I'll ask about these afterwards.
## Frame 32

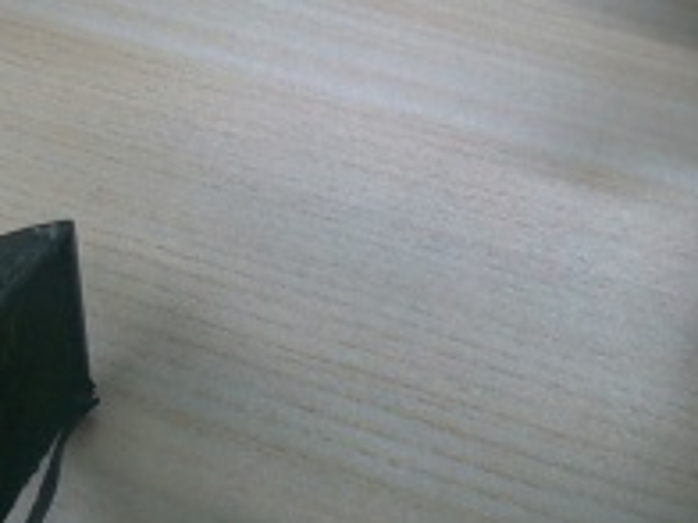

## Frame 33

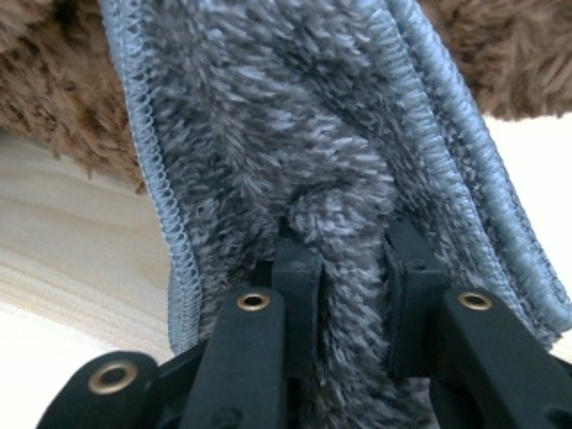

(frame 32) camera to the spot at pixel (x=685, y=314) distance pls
about 10.8 centimeters
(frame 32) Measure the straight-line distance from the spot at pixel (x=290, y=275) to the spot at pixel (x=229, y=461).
about 2.7 centimeters
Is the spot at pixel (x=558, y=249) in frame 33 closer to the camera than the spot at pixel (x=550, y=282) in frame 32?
no
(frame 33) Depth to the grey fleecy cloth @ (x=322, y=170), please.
about 8.5 centimeters
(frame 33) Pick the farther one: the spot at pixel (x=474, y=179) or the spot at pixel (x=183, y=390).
the spot at pixel (x=474, y=179)
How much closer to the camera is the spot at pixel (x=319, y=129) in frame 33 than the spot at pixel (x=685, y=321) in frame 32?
2.5 centimeters
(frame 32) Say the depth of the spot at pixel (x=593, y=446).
about 10.1 centimeters
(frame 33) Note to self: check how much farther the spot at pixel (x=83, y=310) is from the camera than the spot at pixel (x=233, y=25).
about 9.0 centimeters
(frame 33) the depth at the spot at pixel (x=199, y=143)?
about 8.9 centimeters
